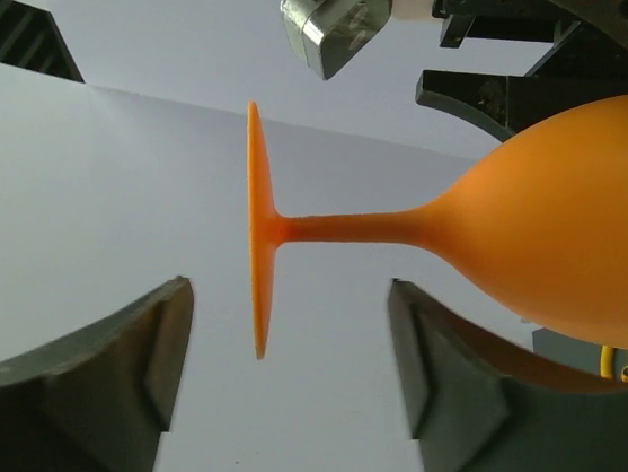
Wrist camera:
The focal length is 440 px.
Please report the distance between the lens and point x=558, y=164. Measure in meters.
Roughly 0.130 meters.
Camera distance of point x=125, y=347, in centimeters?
9.6 centimeters.
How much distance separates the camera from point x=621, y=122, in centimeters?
Around 12.7 centimeters.
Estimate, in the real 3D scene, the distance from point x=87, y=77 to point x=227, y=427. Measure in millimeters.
That's roughly 701 millimeters.
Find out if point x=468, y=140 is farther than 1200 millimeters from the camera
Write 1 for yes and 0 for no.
0
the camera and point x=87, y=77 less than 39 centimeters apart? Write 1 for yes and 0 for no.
0
